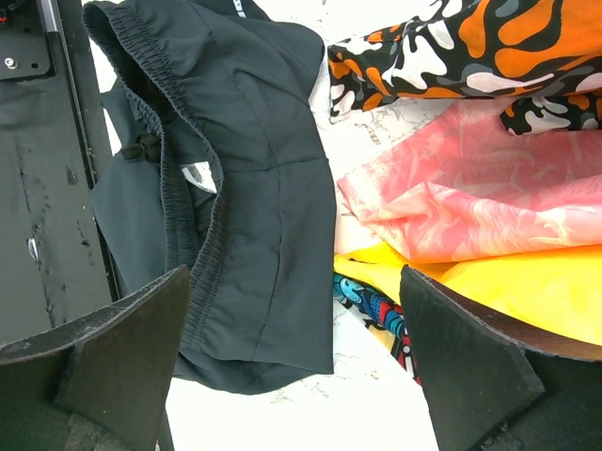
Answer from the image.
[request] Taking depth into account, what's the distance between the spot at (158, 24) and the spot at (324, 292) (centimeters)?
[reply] 30.8 cm.
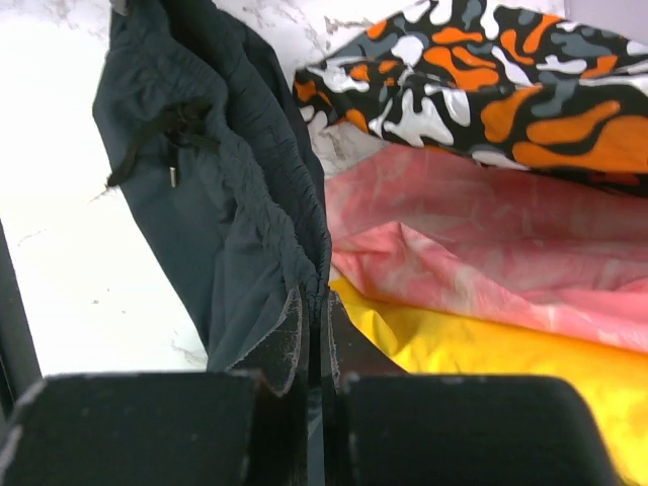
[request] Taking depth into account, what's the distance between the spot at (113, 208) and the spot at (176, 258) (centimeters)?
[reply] 7.0 cm.
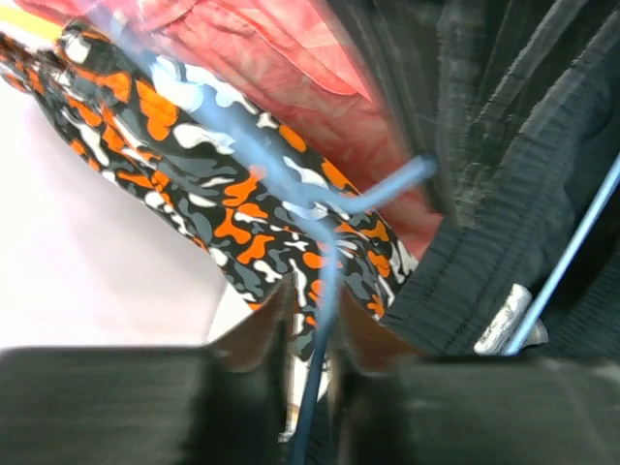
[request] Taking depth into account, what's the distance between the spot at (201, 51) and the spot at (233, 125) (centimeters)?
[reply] 16.8 cm.
